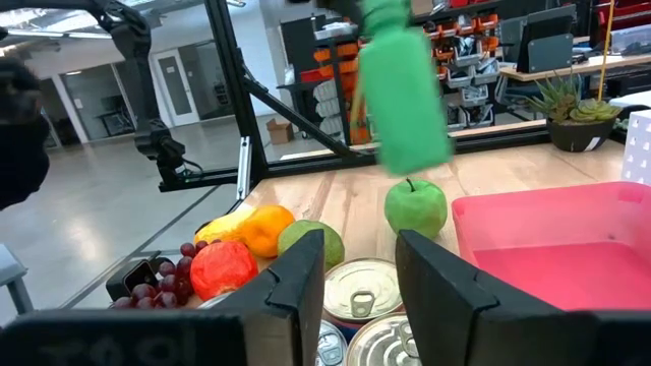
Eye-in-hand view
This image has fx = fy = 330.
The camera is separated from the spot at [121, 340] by 3.5 cm.
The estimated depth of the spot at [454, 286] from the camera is 6.6 cm.
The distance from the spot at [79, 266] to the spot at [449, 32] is 326.5 cm.
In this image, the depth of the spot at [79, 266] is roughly 264.6 cm.
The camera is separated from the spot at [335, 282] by 31.8 cm.
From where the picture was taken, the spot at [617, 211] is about 34.6 cm away.
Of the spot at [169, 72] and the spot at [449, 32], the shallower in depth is the spot at [449, 32].
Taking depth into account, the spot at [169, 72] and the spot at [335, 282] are 535.2 cm apart.
